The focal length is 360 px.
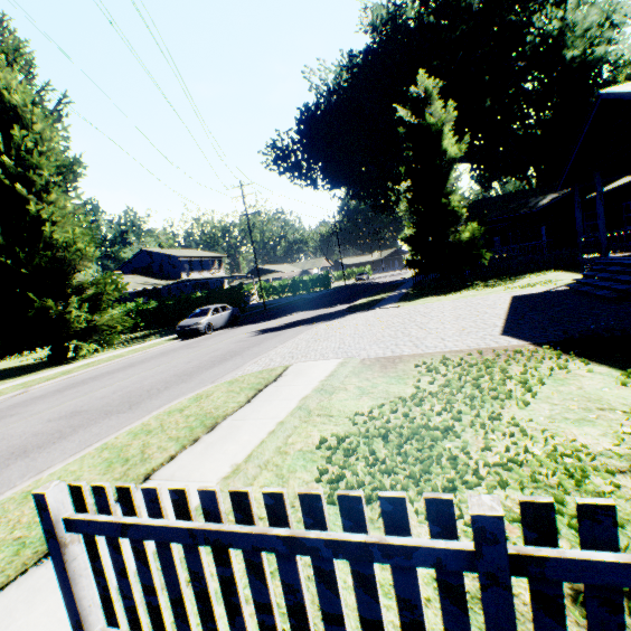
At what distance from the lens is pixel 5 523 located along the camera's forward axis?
425 centimetres

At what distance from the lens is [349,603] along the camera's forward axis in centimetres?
270

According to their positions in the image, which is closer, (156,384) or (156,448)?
(156,448)

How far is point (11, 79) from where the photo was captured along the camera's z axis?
19207 mm

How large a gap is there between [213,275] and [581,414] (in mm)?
55057

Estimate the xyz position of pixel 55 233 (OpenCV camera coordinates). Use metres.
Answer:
(-13.83, -4.37, 19.55)

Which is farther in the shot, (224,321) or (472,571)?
(224,321)

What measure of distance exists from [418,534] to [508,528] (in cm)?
78

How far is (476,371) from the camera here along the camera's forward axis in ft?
21.8

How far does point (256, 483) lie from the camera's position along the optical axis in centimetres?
427

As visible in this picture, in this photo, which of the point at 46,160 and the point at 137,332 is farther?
the point at 137,332

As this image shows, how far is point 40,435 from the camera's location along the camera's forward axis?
7734 mm

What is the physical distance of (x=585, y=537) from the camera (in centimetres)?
131

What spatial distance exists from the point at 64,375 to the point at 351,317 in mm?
12649

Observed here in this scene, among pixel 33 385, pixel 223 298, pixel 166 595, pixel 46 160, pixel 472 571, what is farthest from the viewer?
pixel 223 298

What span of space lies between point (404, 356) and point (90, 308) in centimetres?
2016

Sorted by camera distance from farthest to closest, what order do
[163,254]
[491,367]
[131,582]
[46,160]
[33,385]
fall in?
[163,254] > [46,160] > [33,385] > [491,367] > [131,582]

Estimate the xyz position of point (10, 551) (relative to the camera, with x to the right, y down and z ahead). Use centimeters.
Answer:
(-308, 239, 369)

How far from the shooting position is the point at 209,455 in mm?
5032

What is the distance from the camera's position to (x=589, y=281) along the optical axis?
1322 centimetres

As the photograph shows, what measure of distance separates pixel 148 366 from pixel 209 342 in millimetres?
4017

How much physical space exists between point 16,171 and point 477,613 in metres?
26.0

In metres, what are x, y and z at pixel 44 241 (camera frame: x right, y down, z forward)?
(-14.45, -3.96, 19.59)
